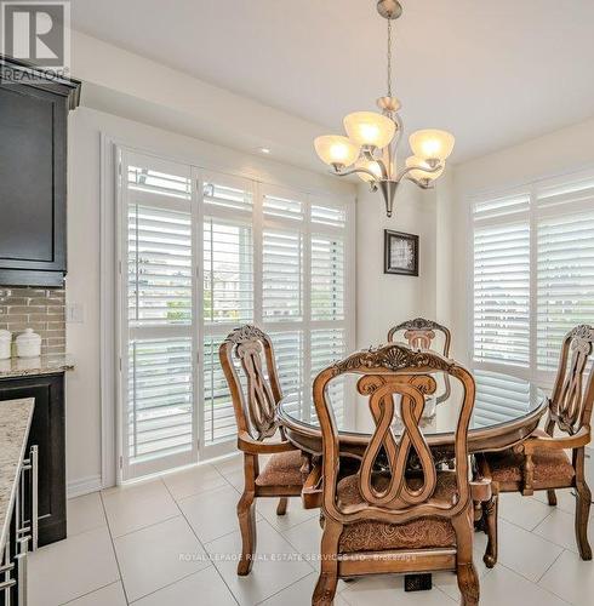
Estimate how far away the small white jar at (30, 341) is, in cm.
210.6
